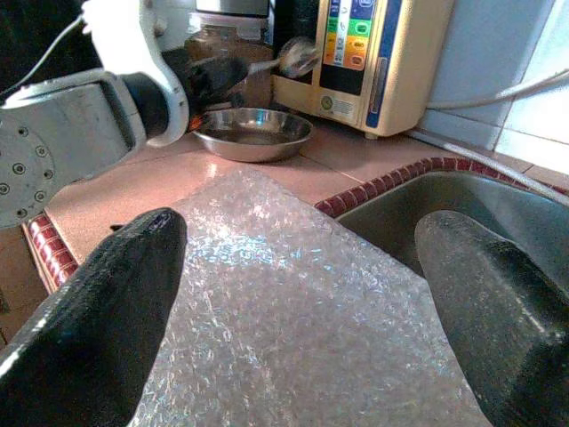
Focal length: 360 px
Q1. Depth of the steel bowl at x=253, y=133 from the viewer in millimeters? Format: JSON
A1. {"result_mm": 495}

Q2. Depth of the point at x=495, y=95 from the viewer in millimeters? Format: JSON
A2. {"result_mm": 509}

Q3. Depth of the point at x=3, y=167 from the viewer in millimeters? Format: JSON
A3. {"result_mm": 162}

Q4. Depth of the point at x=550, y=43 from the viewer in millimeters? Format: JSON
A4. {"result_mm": 456}

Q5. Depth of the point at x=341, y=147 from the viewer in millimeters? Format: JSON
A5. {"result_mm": 494}

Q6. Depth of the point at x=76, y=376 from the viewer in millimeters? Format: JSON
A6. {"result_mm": 54}

